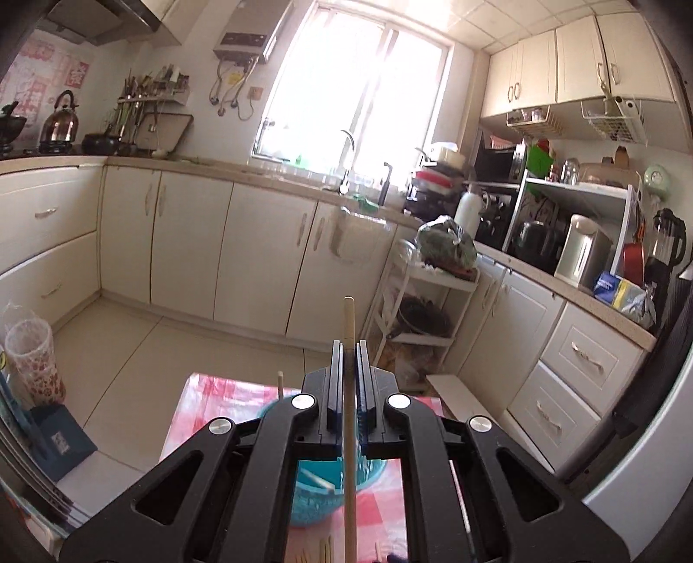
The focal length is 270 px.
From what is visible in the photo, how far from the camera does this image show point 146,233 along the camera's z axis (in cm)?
98.7

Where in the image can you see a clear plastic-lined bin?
(33, 364)

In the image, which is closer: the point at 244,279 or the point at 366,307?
the point at 244,279

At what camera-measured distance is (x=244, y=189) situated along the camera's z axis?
1.016 meters

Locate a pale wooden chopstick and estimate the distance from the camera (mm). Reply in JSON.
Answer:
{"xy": [349, 316], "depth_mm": 137}

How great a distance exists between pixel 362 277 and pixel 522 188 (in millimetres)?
941

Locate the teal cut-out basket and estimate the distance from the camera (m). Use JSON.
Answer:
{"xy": [312, 498], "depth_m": 0.177}

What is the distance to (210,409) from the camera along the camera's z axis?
14.33 inches

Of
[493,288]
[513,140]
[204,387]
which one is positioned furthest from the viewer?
[513,140]

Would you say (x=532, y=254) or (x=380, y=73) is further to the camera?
(x=380, y=73)

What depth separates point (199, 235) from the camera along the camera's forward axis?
41.22 inches

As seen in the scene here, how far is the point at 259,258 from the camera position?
3.703 feet

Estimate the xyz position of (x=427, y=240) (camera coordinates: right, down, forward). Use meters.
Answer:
(0.328, -0.162, 1.008)

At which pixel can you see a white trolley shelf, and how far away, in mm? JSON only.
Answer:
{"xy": [438, 280], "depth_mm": 1000}

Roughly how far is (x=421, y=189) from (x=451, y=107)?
745 mm

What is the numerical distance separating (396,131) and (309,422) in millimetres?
1878

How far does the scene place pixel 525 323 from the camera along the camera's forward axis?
792mm

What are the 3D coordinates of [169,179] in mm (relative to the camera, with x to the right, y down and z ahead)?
(-771, -446, 928)

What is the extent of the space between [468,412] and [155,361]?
1.248 meters

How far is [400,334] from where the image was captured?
3.441 ft

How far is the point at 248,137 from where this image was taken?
139.2 centimetres
